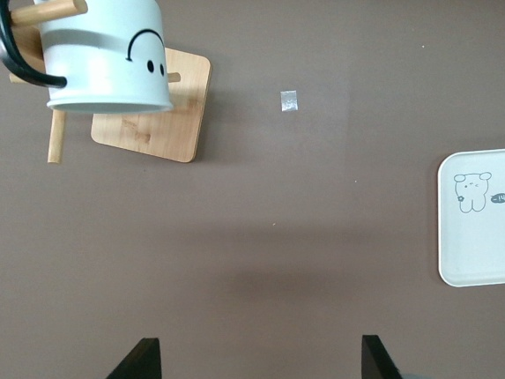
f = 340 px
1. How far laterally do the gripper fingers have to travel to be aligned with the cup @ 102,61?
left: 118 mm
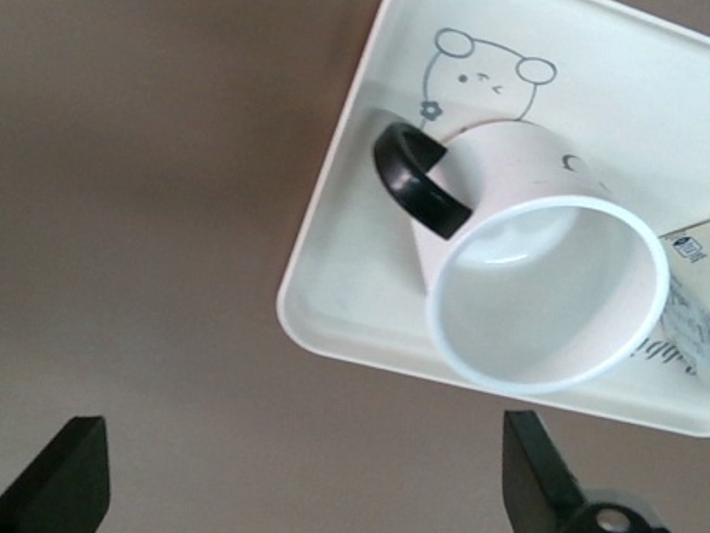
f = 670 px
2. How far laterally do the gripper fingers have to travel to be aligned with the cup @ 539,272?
right: 108 mm
